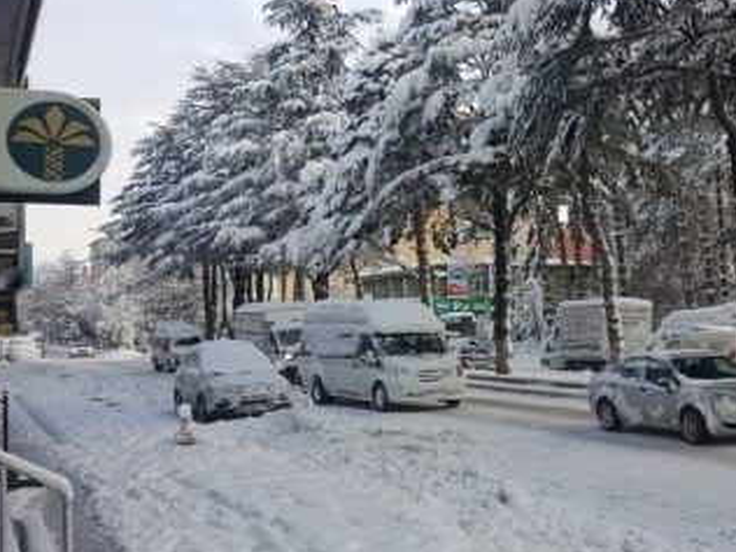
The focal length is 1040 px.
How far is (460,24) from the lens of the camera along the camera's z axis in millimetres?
33074

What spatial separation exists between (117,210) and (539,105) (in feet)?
173

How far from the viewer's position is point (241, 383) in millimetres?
21781

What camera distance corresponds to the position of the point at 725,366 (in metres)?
16.9

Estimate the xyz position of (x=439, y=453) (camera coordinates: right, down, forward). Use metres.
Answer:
(1.05, 2.60, 15.37)

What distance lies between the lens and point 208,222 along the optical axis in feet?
177

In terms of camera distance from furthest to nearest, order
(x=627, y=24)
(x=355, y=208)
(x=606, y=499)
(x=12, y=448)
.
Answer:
1. (x=355, y=208)
2. (x=627, y=24)
3. (x=12, y=448)
4. (x=606, y=499)

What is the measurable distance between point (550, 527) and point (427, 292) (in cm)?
3007

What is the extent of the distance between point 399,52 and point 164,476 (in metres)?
26.8

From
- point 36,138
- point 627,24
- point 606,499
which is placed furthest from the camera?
point 627,24

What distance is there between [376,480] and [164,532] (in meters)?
3.04

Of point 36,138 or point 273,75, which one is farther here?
point 273,75

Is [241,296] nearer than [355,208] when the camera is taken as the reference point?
No

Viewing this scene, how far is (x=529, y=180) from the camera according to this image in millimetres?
31075

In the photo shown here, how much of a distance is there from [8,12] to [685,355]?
1233 centimetres

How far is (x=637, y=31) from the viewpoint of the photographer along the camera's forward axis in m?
22.4

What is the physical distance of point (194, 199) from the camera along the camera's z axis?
182 feet

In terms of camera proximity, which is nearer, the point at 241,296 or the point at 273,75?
the point at 273,75

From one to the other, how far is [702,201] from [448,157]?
46.0 ft

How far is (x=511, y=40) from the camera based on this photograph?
76.8 ft

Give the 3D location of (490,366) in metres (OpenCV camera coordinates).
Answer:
(4.90, 3.64, 41.62)

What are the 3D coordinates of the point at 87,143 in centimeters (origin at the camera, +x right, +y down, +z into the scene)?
(-224, -108, 883)

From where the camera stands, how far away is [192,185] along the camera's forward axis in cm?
5589
